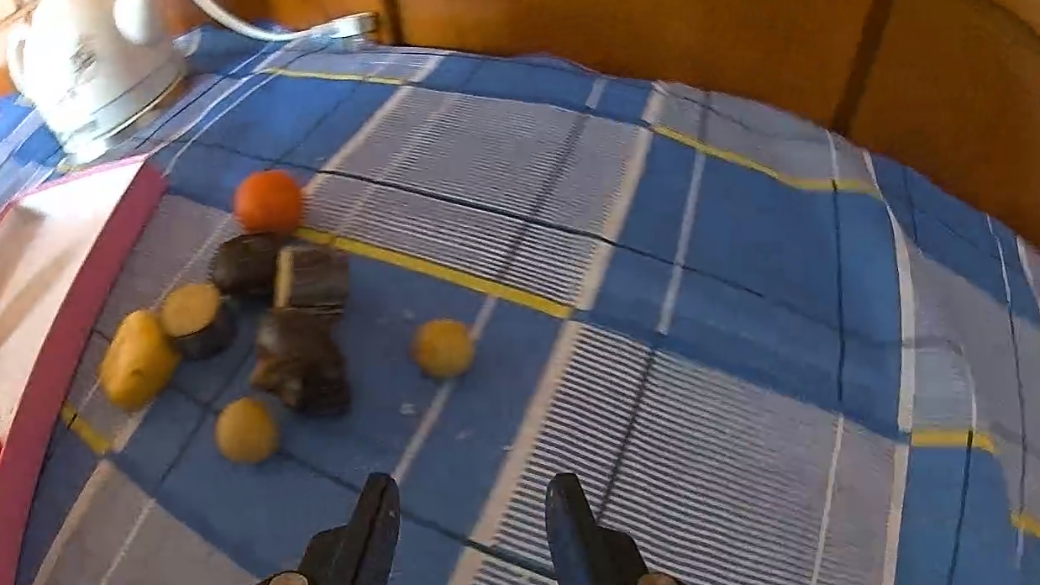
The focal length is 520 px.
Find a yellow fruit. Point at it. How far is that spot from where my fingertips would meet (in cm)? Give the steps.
Where the fingertips would meet: at (476, 491), depth ≈ 12.9 cm
Yellow fruit: at (442, 344), depth ≈ 20.9 cm
Forward = object depth − fingertip depth = 20.9 − 12.9 = 8.0 cm
Right of the fingertips ≈ -1.3 cm
Down from the fingertips ≈ -3.8 cm
Total distance = √(forward² + right² + down²) = √(8.0² + (-1.3)² + (-3.8)²) = 9.0 cm
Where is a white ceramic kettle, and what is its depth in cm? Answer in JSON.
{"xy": [97, 55], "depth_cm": 29.8}
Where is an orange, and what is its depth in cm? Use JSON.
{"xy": [270, 203], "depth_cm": 24.8}
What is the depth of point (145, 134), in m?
0.367
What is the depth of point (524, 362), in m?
0.219
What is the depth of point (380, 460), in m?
0.200
